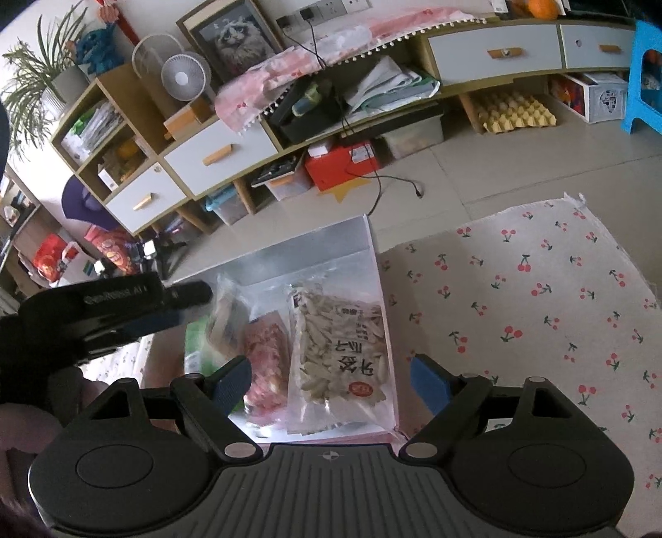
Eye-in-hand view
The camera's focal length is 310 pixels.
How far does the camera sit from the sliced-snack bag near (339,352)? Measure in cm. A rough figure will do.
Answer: The camera is separated from the sliced-snack bag near (339,352) by 19 cm.
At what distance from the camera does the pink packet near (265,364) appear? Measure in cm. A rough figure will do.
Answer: Measured from the camera, the pink packet near (265,364) is 24 cm away.
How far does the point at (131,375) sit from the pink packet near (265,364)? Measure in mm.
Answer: Straight-line distance, the pink packet near (265,364) to the point at (131,375): 264 mm.
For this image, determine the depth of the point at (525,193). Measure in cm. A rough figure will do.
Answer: The point at (525,193) sits 67 cm from the camera.
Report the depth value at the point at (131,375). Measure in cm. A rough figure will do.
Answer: The estimated depth of the point at (131,375) from the camera is 36 cm.
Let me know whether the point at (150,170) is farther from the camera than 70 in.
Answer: no
